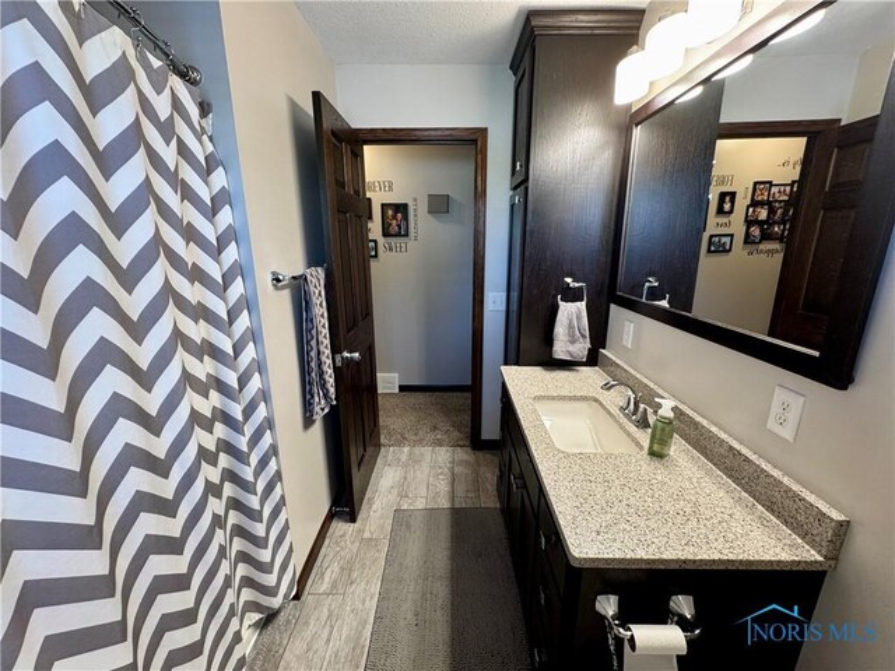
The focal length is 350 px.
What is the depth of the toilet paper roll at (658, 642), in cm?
71.7
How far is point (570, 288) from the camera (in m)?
1.749
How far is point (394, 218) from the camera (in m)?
3.191
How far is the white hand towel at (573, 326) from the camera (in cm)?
173.3
